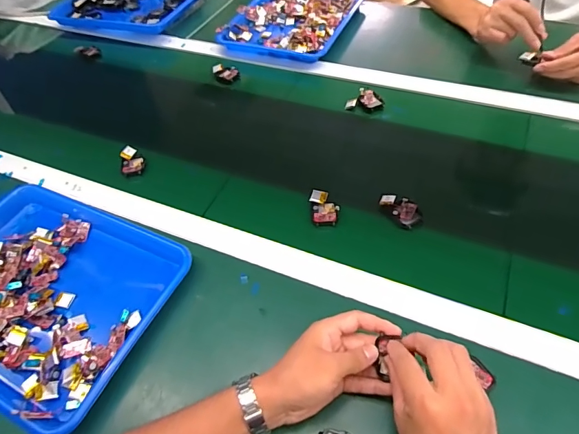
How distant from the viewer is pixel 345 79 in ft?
2.548

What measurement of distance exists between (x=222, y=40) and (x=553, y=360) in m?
0.781

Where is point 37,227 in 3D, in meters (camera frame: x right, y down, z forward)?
(-0.369, 0.015, 0.591)

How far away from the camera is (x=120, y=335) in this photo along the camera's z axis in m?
0.470

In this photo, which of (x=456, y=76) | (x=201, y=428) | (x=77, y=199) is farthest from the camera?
(x=456, y=76)

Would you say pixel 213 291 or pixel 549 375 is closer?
pixel 549 375

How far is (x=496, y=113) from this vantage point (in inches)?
26.90

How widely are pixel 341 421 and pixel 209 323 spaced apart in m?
0.182

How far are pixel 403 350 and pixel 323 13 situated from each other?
752 mm

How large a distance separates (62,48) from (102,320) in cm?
105.0

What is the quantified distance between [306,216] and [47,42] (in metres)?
1.030

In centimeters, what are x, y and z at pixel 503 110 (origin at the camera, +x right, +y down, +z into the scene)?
(34.9, -17.5, 68.0)

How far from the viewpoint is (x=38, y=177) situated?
2.169ft

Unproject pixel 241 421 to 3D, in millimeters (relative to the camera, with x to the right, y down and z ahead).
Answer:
(-44, 186, 373)

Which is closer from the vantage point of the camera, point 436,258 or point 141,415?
point 141,415

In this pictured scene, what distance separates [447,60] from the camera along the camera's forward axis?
835mm

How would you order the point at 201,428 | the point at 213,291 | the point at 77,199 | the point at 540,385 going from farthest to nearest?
the point at 77,199 → the point at 213,291 → the point at 540,385 → the point at 201,428

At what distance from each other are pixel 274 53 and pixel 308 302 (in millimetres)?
538

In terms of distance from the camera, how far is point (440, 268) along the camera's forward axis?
1.742ft

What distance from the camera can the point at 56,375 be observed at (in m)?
0.452

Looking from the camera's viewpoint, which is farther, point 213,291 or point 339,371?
point 213,291

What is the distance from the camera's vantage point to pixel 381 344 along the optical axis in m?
0.409

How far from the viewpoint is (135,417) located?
16.88 inches
